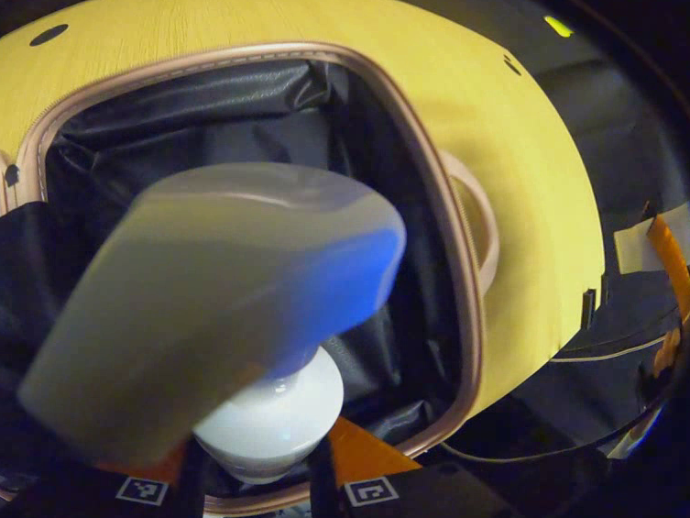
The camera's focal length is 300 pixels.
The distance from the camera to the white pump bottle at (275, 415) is 3 inches.
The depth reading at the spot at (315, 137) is 9 inches.
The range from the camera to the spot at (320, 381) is 4 inches.
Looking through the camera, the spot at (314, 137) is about 9 inches away.
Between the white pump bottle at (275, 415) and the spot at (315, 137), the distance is 9 inches.
